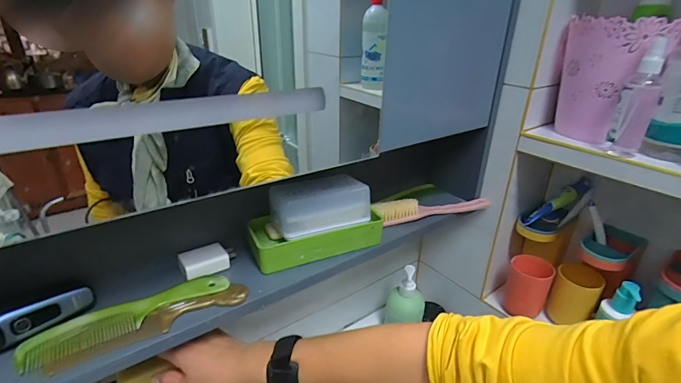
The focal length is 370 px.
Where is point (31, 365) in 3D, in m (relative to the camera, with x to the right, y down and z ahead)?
(-0.276, 0.156, 0.334)

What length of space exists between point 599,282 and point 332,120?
0.655 meters

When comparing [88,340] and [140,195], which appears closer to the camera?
[88,340]

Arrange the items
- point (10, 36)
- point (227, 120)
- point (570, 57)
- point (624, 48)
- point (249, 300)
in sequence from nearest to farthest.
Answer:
point (227, 120) → point (249, 300) → point (624, 48) → point (570, 57) → point (10, 36)

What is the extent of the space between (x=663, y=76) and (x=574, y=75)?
9.6 cm

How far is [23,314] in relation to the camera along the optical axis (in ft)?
1.149

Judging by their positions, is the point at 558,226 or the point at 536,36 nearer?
the point at 558,226

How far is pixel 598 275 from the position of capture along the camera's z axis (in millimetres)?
603

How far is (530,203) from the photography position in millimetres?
702

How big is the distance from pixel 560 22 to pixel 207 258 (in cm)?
89.3

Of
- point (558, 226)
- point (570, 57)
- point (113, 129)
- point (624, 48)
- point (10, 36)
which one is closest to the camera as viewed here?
point (113, 129)

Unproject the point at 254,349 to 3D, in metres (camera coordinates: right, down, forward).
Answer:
(-0.097, 0.178, 0.420)

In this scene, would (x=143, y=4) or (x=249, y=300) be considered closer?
(x=249, y=300)

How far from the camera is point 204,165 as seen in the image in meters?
0.701

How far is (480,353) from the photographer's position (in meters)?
0.296

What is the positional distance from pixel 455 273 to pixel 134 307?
0.573 m

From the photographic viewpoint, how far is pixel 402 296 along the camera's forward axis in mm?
689

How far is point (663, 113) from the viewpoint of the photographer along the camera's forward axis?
0.458m

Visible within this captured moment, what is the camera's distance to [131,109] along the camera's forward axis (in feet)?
0.960

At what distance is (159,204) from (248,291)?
0.365 m

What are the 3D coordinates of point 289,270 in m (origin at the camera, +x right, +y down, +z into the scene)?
(-0.065, 0.101, 0.473)

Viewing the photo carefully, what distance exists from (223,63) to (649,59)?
637 mm

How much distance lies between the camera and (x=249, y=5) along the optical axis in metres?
1.424
